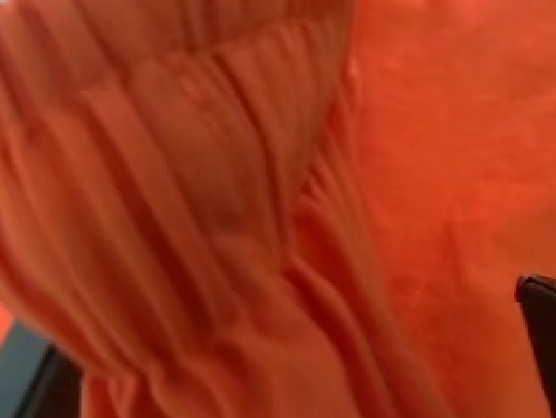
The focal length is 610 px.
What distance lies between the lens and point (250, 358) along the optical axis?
0.218 feet

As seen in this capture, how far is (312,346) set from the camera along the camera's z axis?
2.80 inches

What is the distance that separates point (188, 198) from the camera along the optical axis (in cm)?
6.3

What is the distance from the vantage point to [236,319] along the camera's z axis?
2.66 inches

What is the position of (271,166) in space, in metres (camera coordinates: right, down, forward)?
(-0.001, -0.005, 0.070)

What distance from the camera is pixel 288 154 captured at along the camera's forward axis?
0.236 ft

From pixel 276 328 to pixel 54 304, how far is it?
0.081ft

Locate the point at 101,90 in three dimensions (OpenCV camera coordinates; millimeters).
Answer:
(-18, -12, 62)

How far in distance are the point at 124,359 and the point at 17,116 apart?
0.091 feet

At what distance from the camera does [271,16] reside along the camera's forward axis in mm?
70

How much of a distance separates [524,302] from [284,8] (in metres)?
0.061

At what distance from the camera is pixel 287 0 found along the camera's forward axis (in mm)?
71

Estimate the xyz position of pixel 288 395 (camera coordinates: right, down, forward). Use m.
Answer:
(0.001, 0.021, 0.067)

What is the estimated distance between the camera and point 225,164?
0.065 m

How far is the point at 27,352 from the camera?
0.068 metres

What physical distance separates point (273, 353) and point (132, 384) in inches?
0.64

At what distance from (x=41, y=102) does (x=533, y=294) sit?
0.077m
